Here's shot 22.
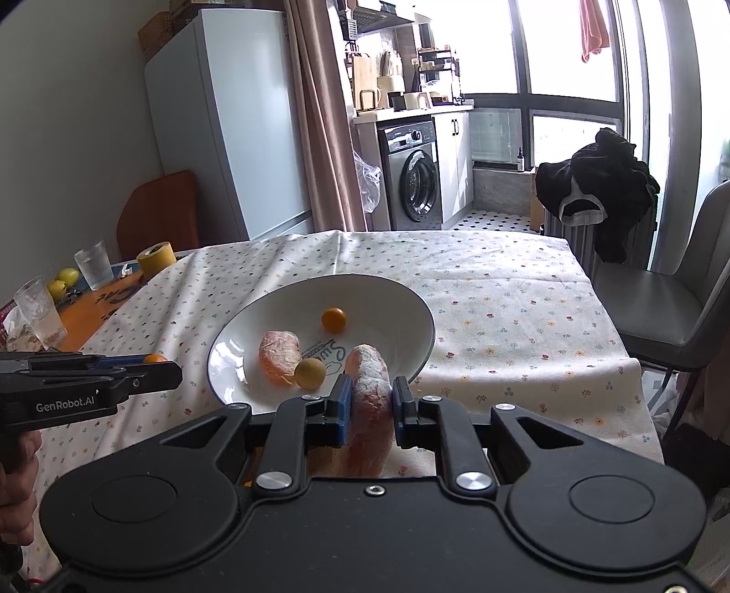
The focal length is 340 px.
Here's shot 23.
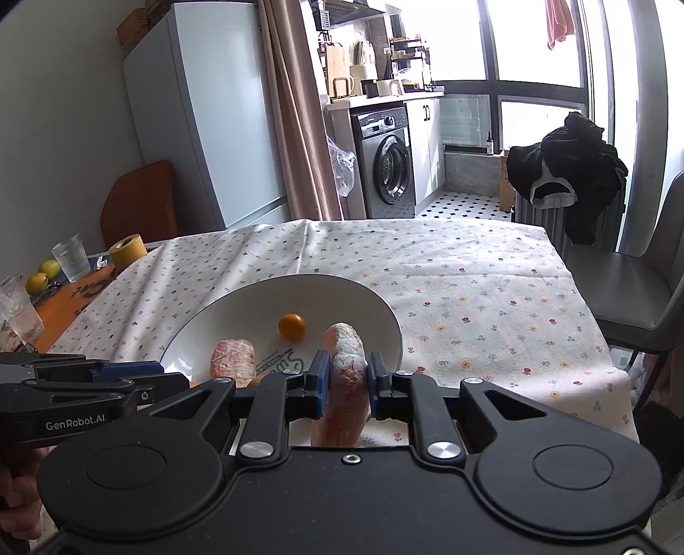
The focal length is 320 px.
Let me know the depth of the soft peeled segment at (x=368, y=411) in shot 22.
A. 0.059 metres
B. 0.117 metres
B. 0.117 metres

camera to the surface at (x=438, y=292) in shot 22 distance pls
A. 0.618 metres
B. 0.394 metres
B. 0.394 metres

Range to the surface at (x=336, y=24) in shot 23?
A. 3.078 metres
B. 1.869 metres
B. 1.869 metres

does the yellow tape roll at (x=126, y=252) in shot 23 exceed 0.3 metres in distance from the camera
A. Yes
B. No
A. Yes

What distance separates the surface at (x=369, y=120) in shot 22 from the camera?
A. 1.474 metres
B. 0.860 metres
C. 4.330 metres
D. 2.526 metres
A. 1.474 metres

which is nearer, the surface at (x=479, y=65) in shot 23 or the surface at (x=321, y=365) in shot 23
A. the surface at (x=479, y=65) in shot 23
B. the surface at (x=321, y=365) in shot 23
B. the surface at (x=321, y=365) in shot 23

